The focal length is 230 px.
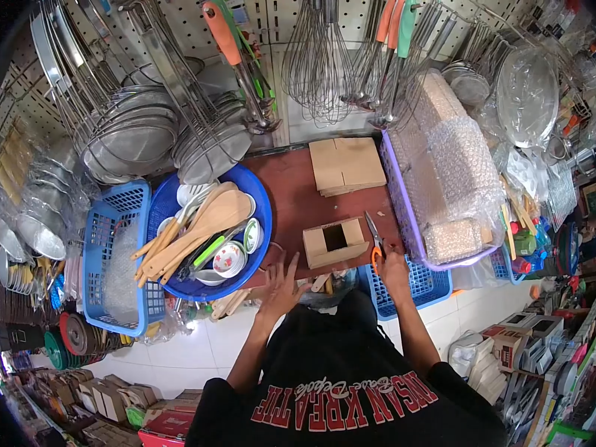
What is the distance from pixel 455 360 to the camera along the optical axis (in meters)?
1.086

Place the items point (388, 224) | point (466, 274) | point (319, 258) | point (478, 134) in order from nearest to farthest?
point (478, 134), point (319, 258), point (388, 224), point (466, 274)

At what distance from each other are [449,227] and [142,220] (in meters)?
0.749

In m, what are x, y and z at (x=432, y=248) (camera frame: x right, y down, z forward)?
(0.297, 0.054, 0.444)

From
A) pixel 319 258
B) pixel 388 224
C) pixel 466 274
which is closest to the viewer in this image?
pixel 319 258

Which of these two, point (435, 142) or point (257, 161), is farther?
point (257, 161)

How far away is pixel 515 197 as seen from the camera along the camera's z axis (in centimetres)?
59.2

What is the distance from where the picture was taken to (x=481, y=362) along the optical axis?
96.3 cm

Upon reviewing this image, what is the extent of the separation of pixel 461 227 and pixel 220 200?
0.606 m

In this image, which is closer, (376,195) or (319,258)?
(319,258)

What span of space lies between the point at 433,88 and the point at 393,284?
0.450 m

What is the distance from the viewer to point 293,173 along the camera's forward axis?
654 mm

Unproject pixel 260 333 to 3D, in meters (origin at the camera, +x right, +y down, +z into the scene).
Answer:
(-0.085, 0.241, 0.457)

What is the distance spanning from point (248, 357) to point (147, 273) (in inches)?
11.21

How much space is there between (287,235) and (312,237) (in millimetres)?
141

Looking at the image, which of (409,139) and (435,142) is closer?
(435,142)

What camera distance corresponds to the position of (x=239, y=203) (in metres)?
0.582

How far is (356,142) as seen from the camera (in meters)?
0.659

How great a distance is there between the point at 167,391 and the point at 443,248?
6.554 feet

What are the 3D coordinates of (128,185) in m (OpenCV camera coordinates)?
(-0.479, -0.106, 0.511)

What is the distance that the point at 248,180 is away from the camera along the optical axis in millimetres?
528

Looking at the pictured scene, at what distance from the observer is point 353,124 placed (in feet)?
2.278

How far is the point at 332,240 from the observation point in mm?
504
